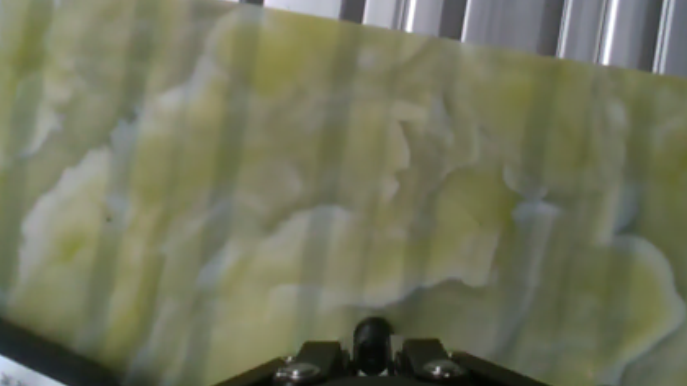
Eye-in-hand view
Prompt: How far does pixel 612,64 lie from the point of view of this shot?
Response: 27.4 centimeters.

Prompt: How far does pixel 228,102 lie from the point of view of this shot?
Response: 27.9 centimeters.

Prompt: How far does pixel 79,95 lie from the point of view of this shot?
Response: 28.1 centimeters.

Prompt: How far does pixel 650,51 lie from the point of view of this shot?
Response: 27.3 centimeters.

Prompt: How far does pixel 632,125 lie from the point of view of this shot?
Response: 27.3 centimeters.

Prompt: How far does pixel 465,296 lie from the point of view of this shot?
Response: 27.9 centimeters.

